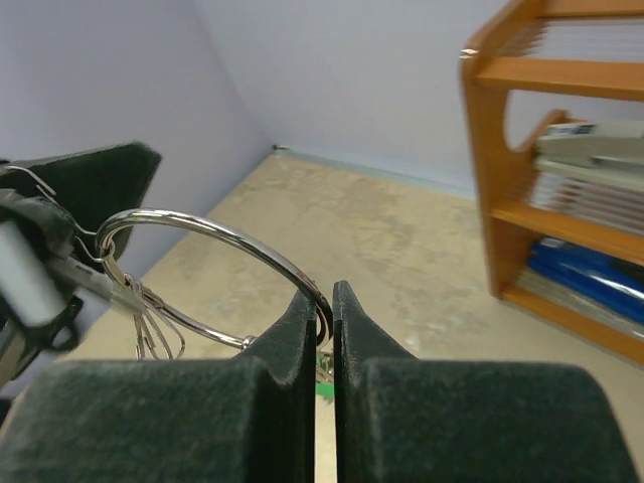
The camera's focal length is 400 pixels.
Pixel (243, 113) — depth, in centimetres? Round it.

around 87cm

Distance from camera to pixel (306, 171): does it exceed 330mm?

yep

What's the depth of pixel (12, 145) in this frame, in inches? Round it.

around 24in

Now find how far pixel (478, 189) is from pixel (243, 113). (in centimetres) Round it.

around 66cm

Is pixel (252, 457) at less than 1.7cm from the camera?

nope

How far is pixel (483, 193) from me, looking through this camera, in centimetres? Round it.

around 35cm

